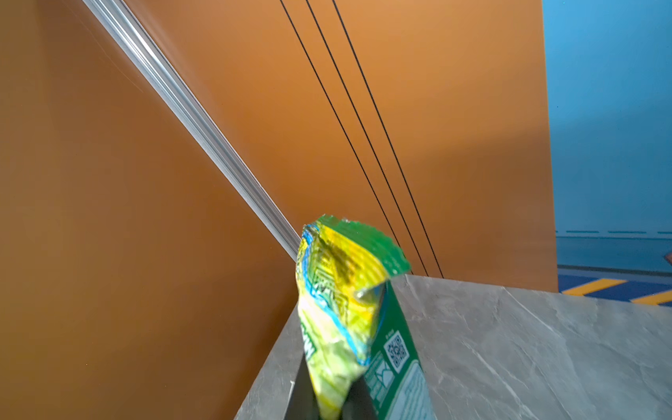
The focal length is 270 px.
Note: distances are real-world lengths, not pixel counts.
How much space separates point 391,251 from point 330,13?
1.214 ft

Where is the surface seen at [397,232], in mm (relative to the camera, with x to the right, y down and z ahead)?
(134, 46, 588)

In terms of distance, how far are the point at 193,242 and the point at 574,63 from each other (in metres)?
0.697

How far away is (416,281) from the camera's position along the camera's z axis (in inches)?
25.80

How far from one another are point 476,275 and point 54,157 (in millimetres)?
816

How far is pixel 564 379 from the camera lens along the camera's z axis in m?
0.416

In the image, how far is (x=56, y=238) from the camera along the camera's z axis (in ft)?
1.441

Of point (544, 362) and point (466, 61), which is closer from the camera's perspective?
point (466, 61)

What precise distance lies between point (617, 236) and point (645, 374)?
0.183 meters

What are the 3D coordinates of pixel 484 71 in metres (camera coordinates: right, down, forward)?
(0.176, -0.153, 0.319)

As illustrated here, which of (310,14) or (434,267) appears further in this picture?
(434,267)

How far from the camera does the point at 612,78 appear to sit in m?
0.275

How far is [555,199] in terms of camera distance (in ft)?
1.266

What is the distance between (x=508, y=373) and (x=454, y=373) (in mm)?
83

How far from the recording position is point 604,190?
13.81 inches

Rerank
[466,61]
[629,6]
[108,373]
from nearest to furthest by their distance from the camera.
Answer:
[629,6] → [466,61] → [108,373]

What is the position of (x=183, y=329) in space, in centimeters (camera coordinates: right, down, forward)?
(-34.2, 25.0, 58.7)

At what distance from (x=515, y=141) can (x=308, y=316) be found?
1.280 ft

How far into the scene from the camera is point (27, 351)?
0.412 meters

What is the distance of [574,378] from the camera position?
413mm

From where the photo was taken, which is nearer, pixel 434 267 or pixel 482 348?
pixel 482 348

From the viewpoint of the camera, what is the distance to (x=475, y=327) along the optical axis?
52.4cm

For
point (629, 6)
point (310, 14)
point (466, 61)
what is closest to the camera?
point (629, 6)
